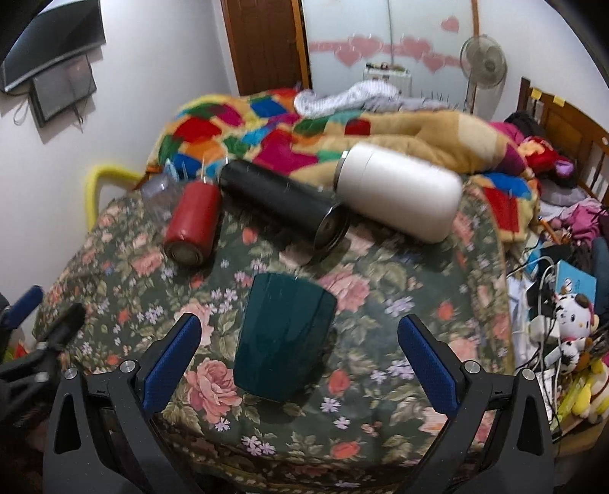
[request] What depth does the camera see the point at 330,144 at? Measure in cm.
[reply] around 60.0 cm
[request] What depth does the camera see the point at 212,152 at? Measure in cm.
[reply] around 62.2 cm
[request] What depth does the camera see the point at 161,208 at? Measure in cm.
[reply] around 29.0 cm
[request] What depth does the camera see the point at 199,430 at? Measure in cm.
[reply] around 15.4 cm
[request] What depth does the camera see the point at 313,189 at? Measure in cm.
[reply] around 24.0 cm
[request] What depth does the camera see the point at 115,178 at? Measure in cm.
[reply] around 107.1 cm
